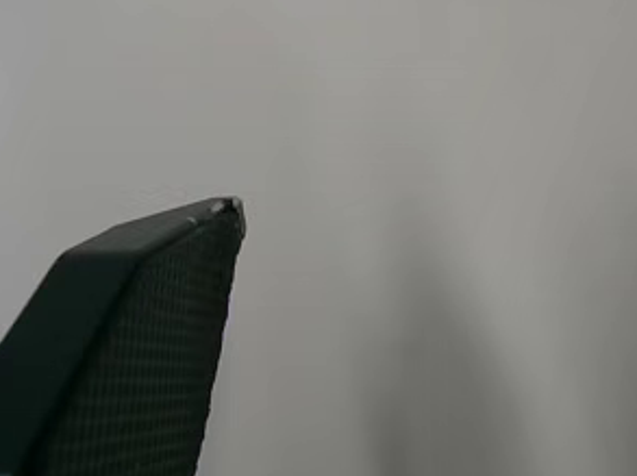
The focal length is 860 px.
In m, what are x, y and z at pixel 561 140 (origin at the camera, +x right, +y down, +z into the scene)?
(0.045, -0.018, 0.154)

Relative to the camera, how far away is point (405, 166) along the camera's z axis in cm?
16.1

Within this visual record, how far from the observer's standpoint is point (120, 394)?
7.3 cm

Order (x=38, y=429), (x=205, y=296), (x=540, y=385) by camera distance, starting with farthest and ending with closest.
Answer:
(x=540, y=385) > (x=205, y=296) > (x=38, y=429)

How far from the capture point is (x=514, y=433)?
14.1 cm

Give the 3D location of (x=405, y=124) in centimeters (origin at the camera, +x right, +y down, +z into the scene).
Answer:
(1.6, -2.2, 16.3)

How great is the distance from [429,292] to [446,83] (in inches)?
1.64

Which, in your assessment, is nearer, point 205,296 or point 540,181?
point 205,296

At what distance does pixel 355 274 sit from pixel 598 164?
49 mm

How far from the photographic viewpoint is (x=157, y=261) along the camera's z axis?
79mm

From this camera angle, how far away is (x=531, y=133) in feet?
0.511

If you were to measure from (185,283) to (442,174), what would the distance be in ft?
0.266

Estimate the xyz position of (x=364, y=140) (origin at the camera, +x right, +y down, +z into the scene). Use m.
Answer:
(0.008, -0.019, 0.164)

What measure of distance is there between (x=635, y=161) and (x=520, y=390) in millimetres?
46

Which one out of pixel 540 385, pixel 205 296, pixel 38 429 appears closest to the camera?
pixel 38 429

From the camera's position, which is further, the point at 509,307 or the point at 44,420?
the point at 509,307

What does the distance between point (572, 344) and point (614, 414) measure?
13 millimetres

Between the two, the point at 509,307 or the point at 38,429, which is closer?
the point at 38,429

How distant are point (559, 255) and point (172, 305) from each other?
0.084 metres

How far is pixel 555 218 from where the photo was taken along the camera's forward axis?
150 mm

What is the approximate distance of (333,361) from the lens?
0.153 m

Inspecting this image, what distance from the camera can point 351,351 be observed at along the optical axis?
15.2 cm

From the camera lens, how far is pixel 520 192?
0.502ft
